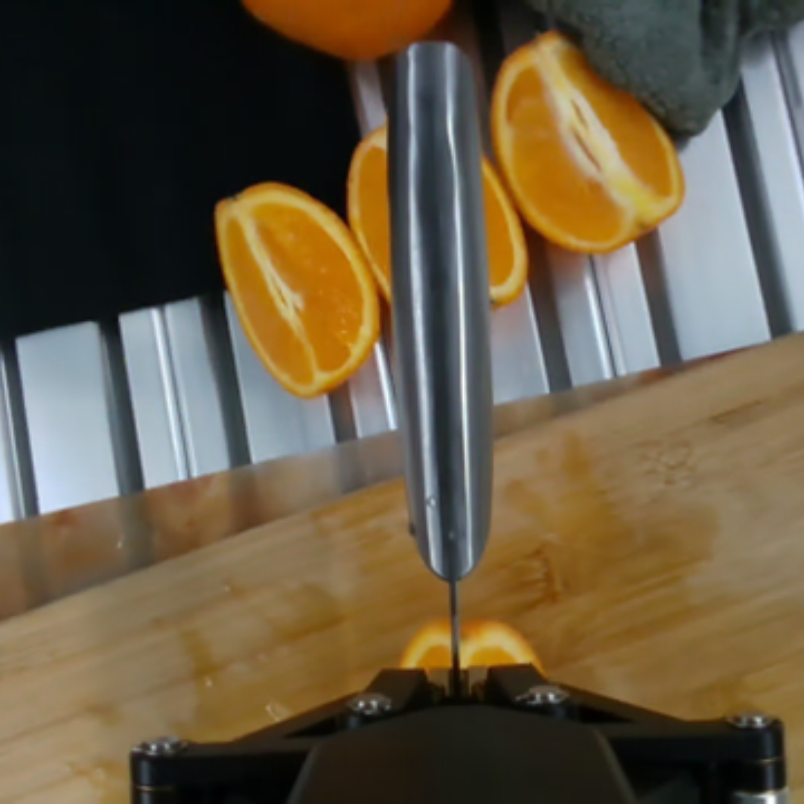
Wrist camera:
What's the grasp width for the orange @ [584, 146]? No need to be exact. approx. 5 cm
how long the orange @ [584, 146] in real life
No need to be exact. approx. 7 cm
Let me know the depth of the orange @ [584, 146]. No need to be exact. approx. 33 cm
